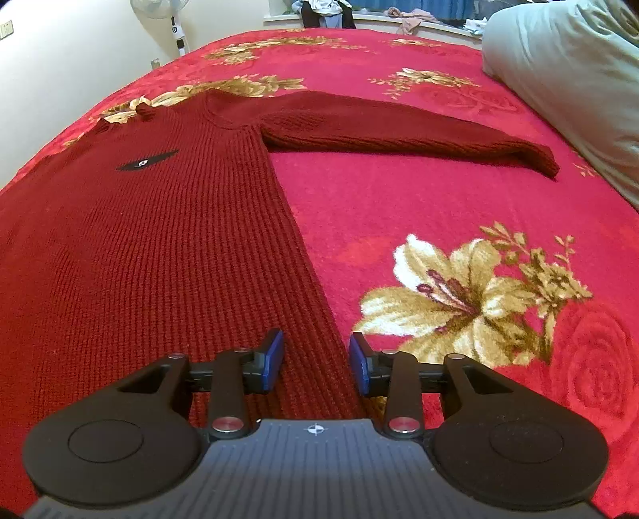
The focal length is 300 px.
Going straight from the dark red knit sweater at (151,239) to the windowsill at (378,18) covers 197.5 cm.
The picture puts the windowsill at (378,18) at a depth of 135.1 cm.
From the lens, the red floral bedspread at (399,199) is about 25.8 cm away.
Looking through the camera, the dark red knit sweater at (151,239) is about 21.7 cm away.
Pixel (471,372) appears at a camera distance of 7.9 cm.
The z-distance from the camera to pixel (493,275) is 20.3 cm.
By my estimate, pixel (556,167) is 29.7 cm from the camera.
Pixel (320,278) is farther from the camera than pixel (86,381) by 7.9 cm.
